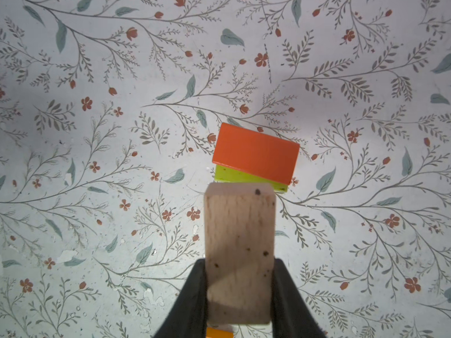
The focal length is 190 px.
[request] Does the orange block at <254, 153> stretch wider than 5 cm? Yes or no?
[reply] No.
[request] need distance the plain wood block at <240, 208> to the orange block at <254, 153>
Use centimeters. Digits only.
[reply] 6.8
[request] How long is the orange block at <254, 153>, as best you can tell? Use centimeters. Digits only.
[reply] 5.8
